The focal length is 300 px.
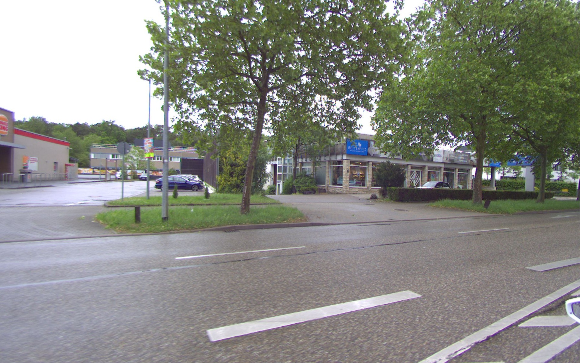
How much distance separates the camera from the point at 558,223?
40.1 feet

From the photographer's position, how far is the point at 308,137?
29731 millimetres

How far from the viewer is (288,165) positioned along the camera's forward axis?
133 feet

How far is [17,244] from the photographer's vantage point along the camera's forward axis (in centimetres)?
677

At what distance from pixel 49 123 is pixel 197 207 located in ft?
306

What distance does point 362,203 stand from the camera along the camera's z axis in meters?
18.6

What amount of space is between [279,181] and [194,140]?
23.6m

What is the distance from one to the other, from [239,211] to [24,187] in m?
18.4

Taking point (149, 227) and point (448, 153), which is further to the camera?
point (448, 153)

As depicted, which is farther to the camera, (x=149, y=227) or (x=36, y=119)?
(x=36, y=119)

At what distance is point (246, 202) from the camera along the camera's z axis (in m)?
12.0

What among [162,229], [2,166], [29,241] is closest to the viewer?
[29,241]

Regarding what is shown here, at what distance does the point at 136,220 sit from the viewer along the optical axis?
30.8 feet

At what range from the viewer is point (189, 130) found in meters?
14.5

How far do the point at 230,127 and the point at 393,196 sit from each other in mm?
12705

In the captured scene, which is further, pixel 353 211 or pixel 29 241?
pixel 353 211

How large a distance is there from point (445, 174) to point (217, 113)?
125ft

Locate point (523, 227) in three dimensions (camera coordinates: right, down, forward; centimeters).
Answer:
(843, 152, 1085)

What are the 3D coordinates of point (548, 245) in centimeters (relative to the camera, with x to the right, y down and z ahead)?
(660, 153, 767)

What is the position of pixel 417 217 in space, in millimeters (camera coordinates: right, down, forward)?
(5747, 1491, 13618)

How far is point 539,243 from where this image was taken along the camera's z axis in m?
7.91

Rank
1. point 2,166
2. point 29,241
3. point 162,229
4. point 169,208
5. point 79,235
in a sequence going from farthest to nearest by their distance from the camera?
point 2,166 → point 169,208 → point 162,229 → point 79,235 → point 29,241

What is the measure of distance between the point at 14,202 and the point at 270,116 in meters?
12.3
